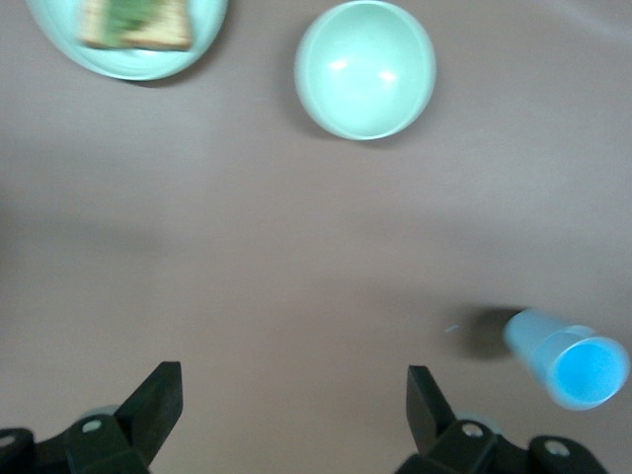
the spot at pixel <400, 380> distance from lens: 0.522m
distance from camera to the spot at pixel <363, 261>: 0.486m
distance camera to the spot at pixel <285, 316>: 0.497m
